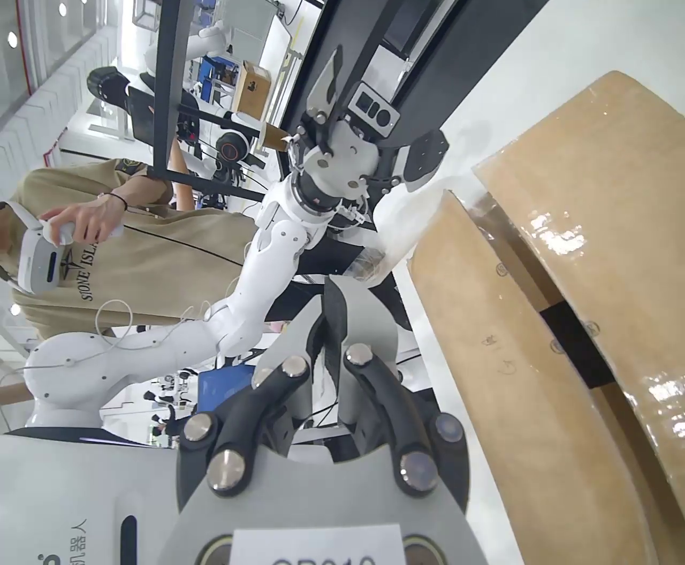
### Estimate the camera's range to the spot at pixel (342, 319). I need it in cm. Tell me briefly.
9.7 cm or so.

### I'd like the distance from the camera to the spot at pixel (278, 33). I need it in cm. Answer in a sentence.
It's about 153.4 cm away.

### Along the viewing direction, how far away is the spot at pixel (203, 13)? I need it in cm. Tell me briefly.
249.3 cm from the camera.

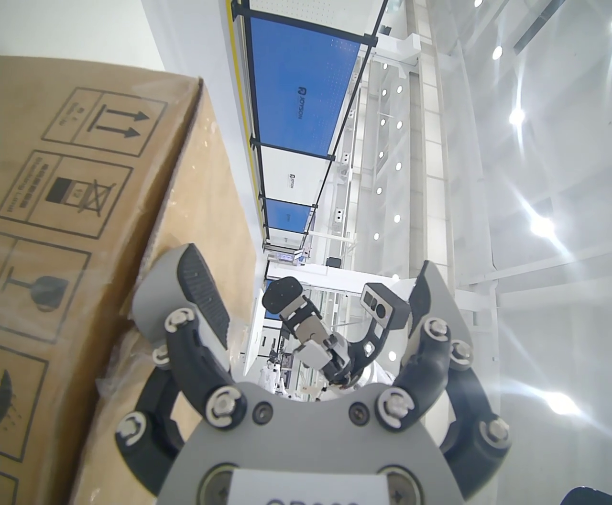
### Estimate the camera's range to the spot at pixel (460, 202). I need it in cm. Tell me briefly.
447.4 cm or so.

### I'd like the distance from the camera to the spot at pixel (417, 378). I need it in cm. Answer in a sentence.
It's about 6.1 cm away.

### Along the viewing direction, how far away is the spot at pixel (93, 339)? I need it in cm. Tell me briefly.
7.3 cm from the camera.

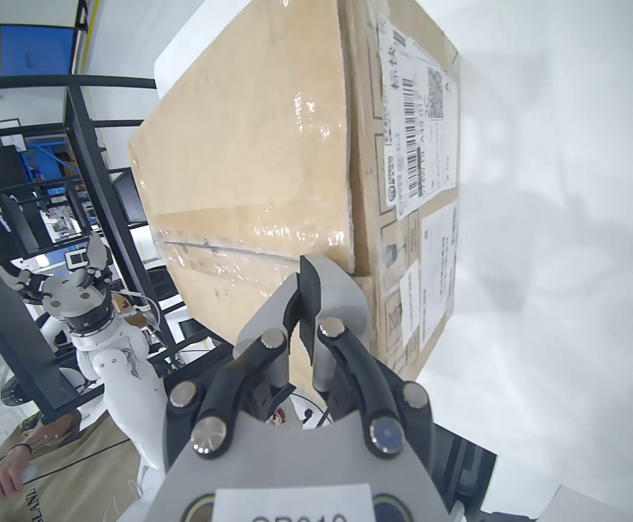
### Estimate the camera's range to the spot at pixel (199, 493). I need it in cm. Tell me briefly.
4.7 cm or so.

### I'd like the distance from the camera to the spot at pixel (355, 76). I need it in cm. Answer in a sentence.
It's about 8.3 cm away.

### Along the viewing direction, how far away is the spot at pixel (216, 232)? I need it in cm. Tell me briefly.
18.3 cm from the camera.

